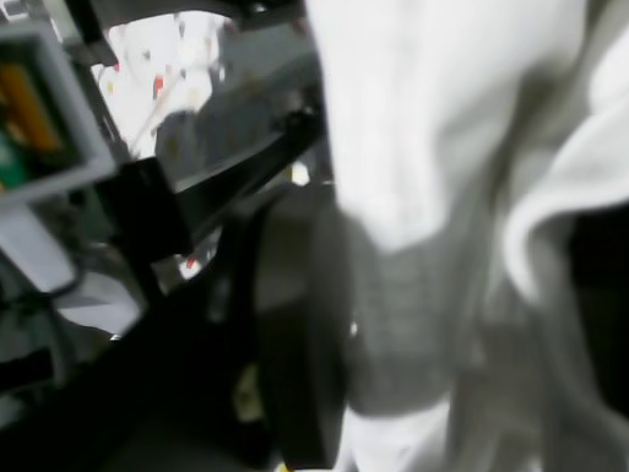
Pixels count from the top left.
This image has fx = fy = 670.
Operator: please estimate depth for the surface at (287, 293)
I need it in millimeters. Write numbers in words.
Robot: Eighty-six millimetres.
Operator: please estimate depth for the surface at (152, 418)
I need it in millimeters. Write numbers in words.
Robot: Seventy-three millimetres.
Operator: please estimate depth for the surface at (200, 439)
I need it in millimeters. Write numbers in words.
Robot: Eighty-two millimetres.
Operator: please estimate depth for the surface at (307, 392)
I need it in millimeters. Write numbers in words.
Robot: Eighty-eight millimetres.
Operator: Tell me the distance between the surface at (152, 418) and the surface at (200, 439). I need it in millimeters. Write numbers in words.
Robot: Eleven millimetres.
